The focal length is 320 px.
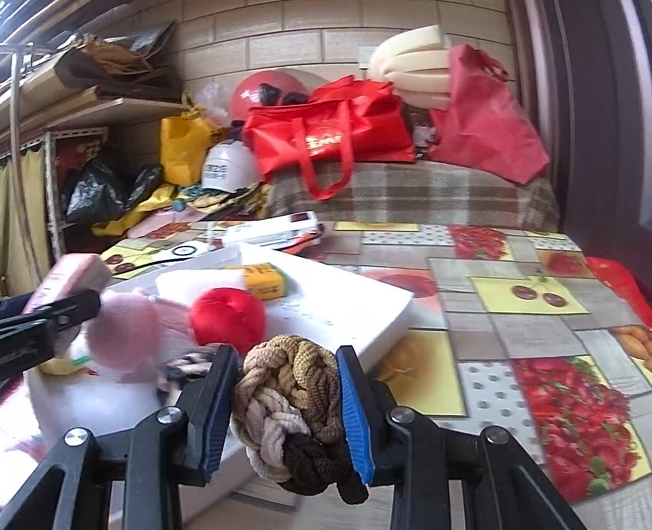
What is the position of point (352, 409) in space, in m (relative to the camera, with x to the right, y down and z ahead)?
(0.009, 0.043, 0.091)

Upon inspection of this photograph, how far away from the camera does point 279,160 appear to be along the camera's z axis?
0.740 metres

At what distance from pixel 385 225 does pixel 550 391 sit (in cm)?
43.8

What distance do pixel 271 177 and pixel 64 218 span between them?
2.475 feet

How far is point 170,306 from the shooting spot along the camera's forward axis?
0.825 feet

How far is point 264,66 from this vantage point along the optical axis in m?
0.983

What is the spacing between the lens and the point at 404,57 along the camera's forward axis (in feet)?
2.264

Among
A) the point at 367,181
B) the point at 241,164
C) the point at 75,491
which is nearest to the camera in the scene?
the point at 75,491

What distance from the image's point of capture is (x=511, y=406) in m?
0.205

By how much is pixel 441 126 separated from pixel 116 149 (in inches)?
43.08

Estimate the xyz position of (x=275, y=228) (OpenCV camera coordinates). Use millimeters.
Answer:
(-78, -56, 495)

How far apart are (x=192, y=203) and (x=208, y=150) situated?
0.178m

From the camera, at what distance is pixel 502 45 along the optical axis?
820 millimetres

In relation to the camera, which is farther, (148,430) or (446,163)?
(446,163)

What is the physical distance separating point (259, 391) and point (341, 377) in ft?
0.097

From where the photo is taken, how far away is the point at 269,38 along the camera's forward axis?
37.01 inches

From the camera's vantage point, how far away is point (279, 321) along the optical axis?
0.321 m

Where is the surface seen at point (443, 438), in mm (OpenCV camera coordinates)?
(32, 44, 72)

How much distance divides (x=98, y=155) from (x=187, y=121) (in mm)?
393

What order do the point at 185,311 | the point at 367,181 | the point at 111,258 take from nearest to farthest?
1. the point at 185,311
2. the point at 111,258
3. the point at 367,181

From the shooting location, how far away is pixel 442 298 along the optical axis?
37.3 cm

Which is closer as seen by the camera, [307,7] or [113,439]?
[113,439]

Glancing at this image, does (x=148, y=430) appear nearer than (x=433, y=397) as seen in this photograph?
Yes
